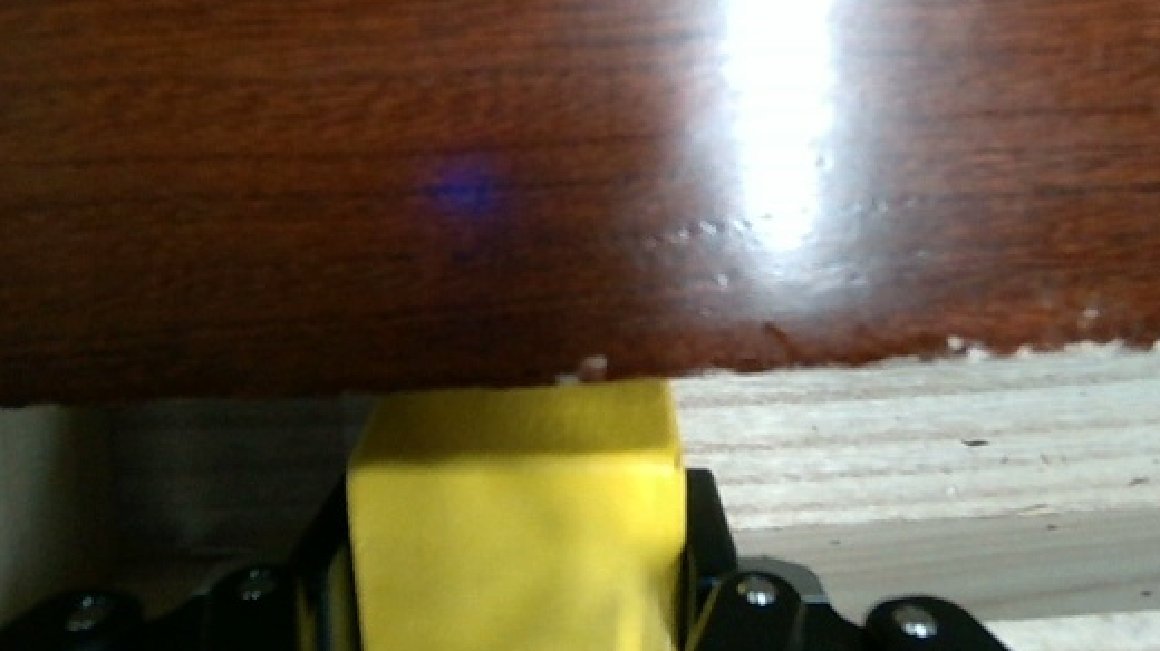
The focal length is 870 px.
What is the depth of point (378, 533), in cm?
12.6
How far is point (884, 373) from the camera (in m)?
0.195
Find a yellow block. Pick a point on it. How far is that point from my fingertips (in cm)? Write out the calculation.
Where the fingertips would meet: at (535, 516), depth ≈ 16.4 cm
Yellow block: at (514, 516), depth ≈ 12.6 cm
Ahead = object depth - fingertip depth = 12.6 - 16.4 = -3.8 cm
Right of the fingertips ≈ -0.1 cm
Down from the fingertips ≈ -1.4 cm
Total distance = sqrt(ahead^2 + right^2 + down^2) = sqrt((-3.8)^2 + (-0.1)^2 + (-1.4)^2) = 4.1 cm
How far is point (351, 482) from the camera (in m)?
0.124
